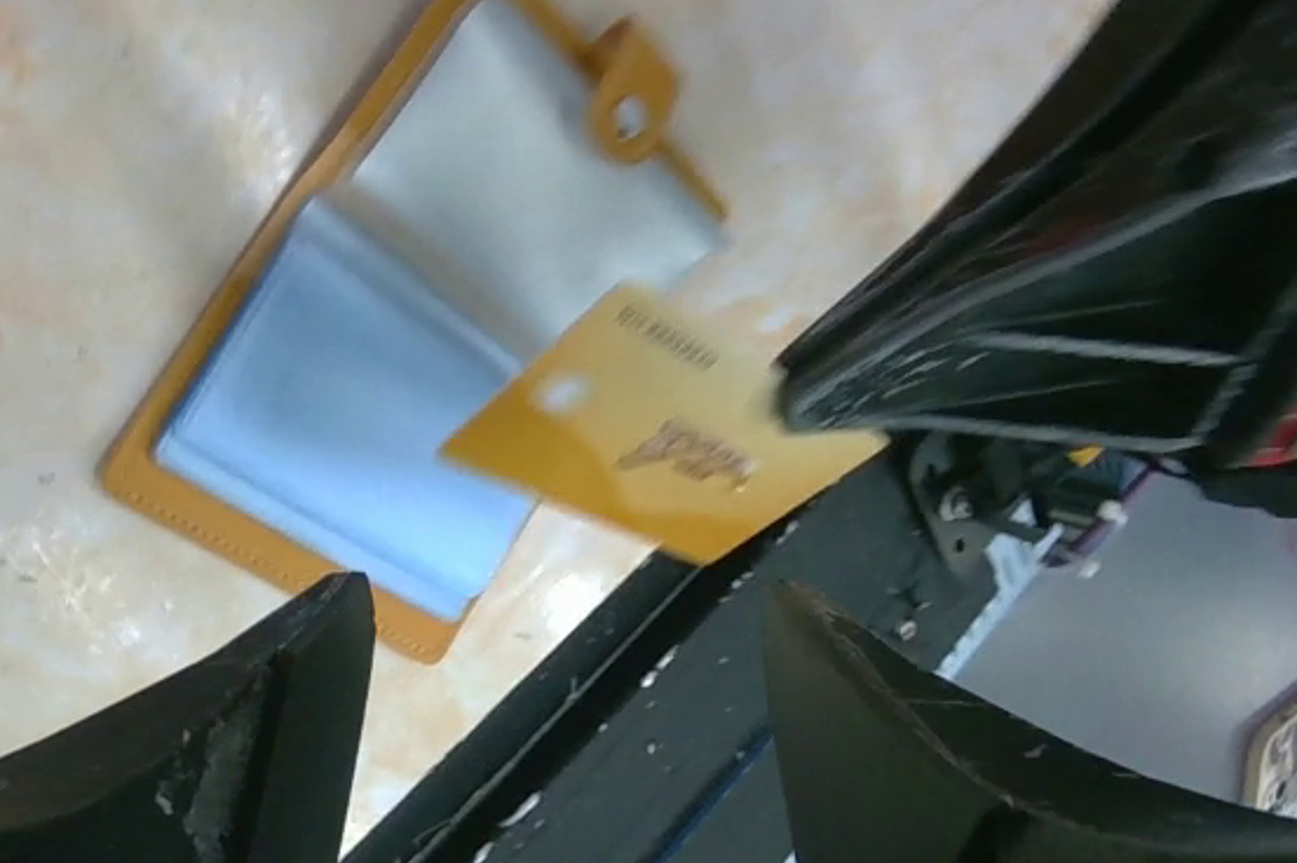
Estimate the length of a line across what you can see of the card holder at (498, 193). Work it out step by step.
Physical size ≈ 16.4 cm
Edges: (260, 575), (633, 23)
Size in the image = √((633 − 260)² + (575 − 23)²) = 666 px
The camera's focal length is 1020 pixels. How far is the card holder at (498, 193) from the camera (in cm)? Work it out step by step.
Depth = focal length × physical size / size in the image = 1020 × 16.4 / 666 = 25.1 cm
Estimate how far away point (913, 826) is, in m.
0.08
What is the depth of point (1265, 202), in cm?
16.1
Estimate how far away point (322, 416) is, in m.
0.24
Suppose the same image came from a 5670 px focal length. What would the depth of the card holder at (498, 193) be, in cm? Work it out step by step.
Depth = focal length × physical size / size in the image = 5670 × 16.4 / 666 = 139.6 cm
